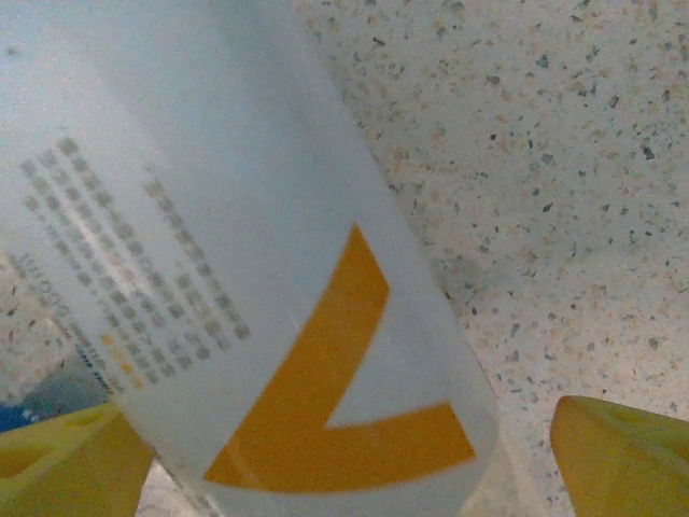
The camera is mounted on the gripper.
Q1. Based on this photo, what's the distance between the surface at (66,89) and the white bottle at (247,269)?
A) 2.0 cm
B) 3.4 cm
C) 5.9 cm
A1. B)

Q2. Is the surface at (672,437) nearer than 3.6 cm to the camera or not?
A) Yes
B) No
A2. B)

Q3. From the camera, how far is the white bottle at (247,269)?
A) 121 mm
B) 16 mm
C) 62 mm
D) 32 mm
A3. C)

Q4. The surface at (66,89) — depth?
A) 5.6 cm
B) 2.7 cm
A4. A)

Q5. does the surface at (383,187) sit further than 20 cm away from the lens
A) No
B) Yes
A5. A)

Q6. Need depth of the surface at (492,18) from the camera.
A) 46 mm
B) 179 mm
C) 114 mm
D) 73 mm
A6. C)

